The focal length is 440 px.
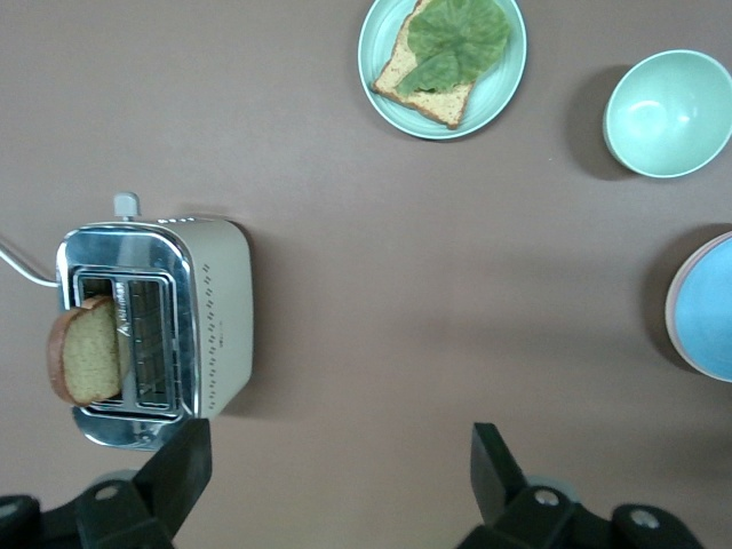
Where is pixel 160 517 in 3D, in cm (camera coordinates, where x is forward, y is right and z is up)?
(11.7, -5.6, -6.3)

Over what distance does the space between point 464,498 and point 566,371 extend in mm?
237

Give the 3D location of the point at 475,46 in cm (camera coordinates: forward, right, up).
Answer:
(51.7, 12.4, 27.4)

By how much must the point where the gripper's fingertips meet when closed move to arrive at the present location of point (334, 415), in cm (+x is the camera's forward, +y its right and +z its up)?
(47.9, -4.1, -13.6)

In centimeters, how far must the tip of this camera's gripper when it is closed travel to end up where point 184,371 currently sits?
35.2

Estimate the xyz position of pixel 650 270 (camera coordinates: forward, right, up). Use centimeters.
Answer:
(56.2, 35.9, 1.1)

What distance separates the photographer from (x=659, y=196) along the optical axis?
547 mm

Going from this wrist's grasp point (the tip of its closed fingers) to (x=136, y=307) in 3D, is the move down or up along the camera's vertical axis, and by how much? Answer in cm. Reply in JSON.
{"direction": "up", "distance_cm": 3.3}

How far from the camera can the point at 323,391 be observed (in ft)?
2.096

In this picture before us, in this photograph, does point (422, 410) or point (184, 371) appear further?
point (422, 410)

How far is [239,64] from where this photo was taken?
578 millimetres

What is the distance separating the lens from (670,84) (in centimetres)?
50.8

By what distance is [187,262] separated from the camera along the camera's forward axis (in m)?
0.443

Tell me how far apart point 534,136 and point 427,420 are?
406 mm

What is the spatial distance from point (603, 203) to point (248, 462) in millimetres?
619

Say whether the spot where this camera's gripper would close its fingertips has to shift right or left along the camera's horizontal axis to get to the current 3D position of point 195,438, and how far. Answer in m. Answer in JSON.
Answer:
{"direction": "left", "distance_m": 0.044}

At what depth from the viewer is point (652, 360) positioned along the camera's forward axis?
1.902 ft

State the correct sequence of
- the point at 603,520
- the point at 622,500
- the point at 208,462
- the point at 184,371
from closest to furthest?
1. the point at 603,520
2. the point at 208,462
3. the point at 184,371
4. the point at 622,500

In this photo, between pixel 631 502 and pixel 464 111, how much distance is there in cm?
58.0

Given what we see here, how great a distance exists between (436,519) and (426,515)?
0.054 ft

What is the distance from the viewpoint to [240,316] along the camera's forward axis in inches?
22.39

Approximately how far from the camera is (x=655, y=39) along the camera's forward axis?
0.521 metres

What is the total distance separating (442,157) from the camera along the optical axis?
1.865 feet

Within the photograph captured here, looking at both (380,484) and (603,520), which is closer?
(603,520)

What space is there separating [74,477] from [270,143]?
24.19 inches

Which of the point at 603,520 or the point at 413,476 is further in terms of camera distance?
the point at 413,476

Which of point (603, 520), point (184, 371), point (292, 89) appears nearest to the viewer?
point (603, 520)
